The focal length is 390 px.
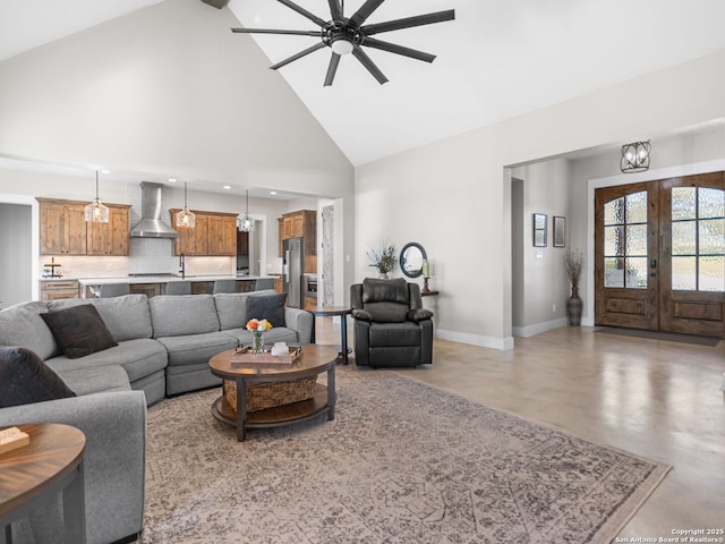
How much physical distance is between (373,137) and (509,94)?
246 centimetres

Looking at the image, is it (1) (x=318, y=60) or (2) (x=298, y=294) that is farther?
(2) (x=298, y=294)

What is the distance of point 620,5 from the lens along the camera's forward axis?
135 inches

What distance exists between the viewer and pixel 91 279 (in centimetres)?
698

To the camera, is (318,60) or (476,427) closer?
(476,427)

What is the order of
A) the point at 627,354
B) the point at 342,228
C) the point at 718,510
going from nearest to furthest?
the point at 718,510
the point at 627,354
the point at 342,228

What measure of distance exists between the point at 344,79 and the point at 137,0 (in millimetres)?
2713

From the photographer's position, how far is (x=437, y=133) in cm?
590

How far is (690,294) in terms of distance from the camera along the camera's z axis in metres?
5.96

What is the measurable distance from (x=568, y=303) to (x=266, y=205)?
7.13 meters

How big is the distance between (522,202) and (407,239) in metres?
1.91

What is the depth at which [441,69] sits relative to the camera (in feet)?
15.9

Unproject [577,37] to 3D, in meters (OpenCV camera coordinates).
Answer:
(2.09, -2.28, 3.81)

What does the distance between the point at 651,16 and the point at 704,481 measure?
12.0ft

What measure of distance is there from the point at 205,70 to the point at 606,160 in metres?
6.67

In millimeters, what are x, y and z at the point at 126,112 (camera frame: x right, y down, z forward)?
(-3039, -2048, 5043)

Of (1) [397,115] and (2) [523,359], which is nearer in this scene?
(2) [523,359]

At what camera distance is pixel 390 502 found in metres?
1.94

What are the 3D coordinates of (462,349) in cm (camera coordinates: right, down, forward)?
(137, 106, 534)

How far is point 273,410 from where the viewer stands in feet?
9.23

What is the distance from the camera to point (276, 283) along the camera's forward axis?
31.8 ft

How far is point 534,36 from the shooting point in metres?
3.98

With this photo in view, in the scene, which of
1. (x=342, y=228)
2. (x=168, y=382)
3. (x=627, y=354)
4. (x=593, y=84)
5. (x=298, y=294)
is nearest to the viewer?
(x=168, y=382)
